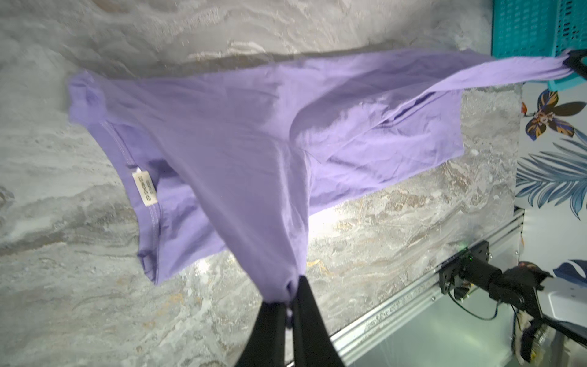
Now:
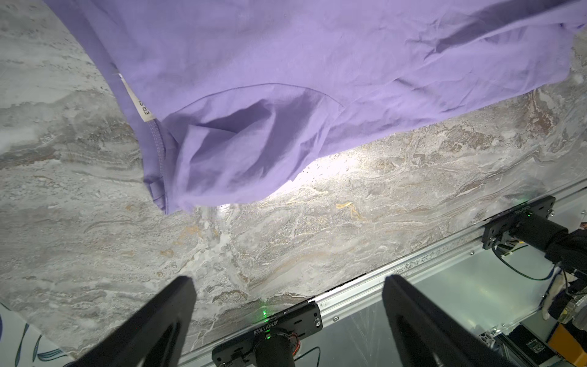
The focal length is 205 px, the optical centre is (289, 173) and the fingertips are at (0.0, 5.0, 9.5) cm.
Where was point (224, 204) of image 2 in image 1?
[207, 271]
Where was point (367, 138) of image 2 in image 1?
[326, 206]
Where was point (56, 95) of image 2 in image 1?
[76, 190]
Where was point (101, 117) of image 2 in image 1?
[110, 204]
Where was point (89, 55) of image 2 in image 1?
[110, 160]
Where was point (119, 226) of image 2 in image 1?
[107, 301]
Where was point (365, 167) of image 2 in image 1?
[328, 228]
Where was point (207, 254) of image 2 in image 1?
[188, 323]
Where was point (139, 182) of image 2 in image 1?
[133, 256]
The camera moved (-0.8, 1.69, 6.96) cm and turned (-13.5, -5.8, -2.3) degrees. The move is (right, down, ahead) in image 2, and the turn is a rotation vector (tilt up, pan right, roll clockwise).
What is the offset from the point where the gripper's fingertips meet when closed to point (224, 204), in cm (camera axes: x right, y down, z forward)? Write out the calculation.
In image 1: (207, 271)
Lens distortion: small
With the camera's turn undone = (207, 271) rotated by (13.5, 5.8, 2.3) degrees = (233, 212)
Disparity in x = 233 - 224 = 9 px, too small to triangulate
Depth by eye ≈ 26.1 cm
Right of the camera ≈ -8.3 cm
Down from the camera ≈ 3.7 cm
Offset = (right, down, depth) - fingertips = (-8.3, 3.7, 26.1) - (0.0, 5.0, 9.5) = (-8.3, -1.3, 16.6) cm
Between the fingers? no
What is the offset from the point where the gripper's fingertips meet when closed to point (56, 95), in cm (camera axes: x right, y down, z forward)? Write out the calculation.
In image 1: (76, 190)
Lens distortion: small
With the camera's turn undone = (76, 190) rotated by (13.5, 5.8, 2.3) degrees = (113, 134)
Disparity in x = 113 - 56 = 57 px
Pixels from centre = 113 - 289 = -176 px
Depth = (focal length × move right - pixels from centre × move ahead) / disparity = (205 × (-0.8) - (-176) × 6.96) / 57 = (-164 - (-1224.96)) / 57 = 1060.96 / 57 = 18.6 cm
Right of the camera ≈ -21.2 cm
Down from the camera ≈ -6.5 cm
Offset = (right, down, depth) - fingertips = (-21.2, -6.5, 18.6) - (0.0, 5.0, 9.5) = (-21.2, -11.5, 9.1) cm
Between the fingers? no
